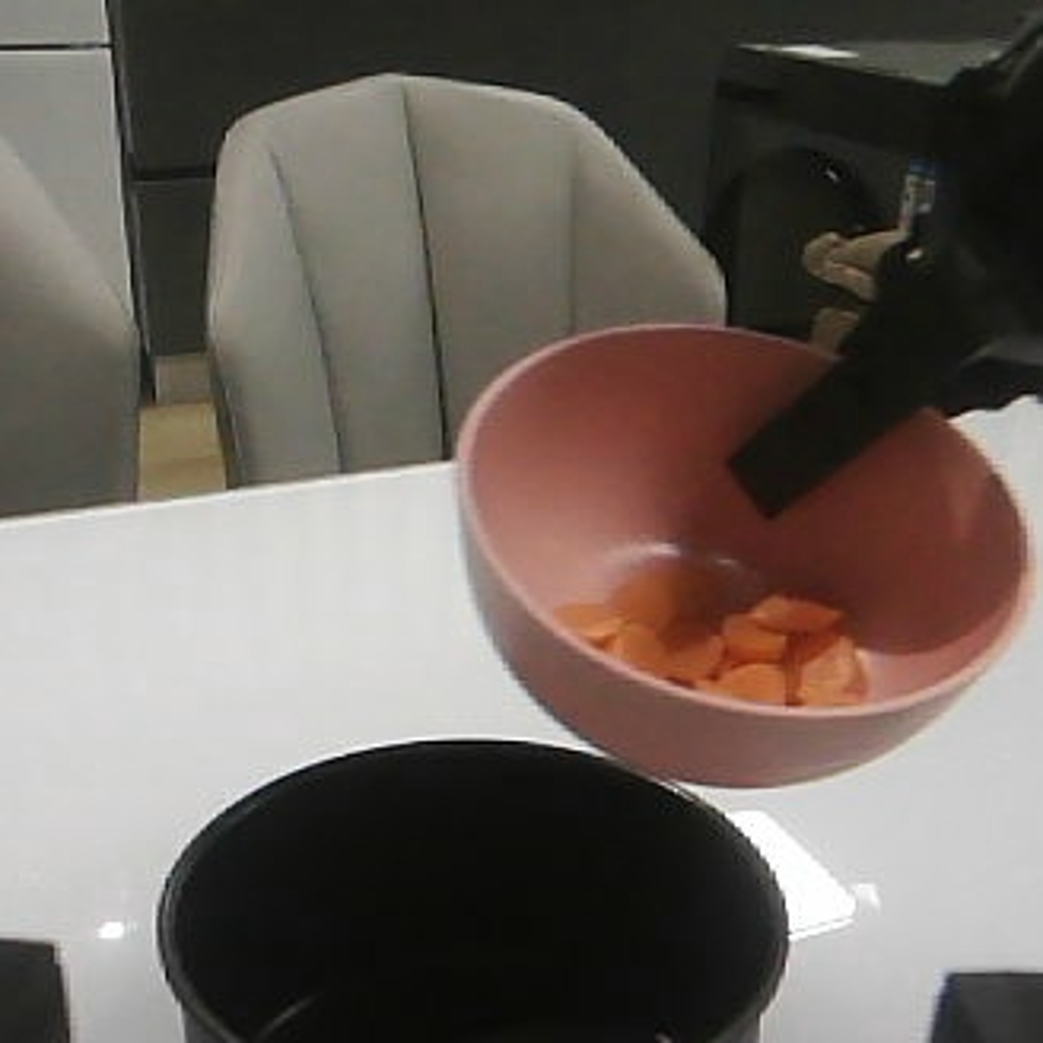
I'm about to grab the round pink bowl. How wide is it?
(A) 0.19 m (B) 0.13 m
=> B
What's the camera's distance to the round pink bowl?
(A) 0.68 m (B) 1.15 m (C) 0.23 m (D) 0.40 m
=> D
